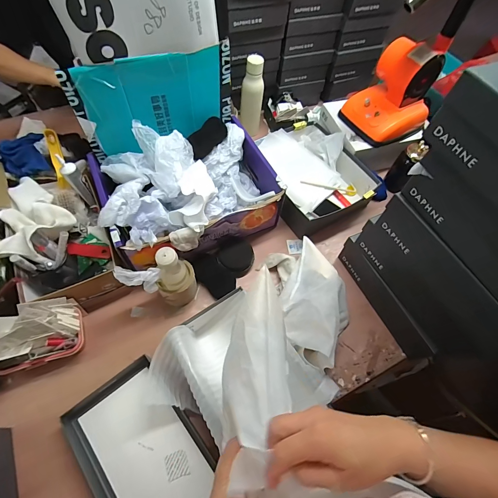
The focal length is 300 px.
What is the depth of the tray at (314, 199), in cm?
85.6
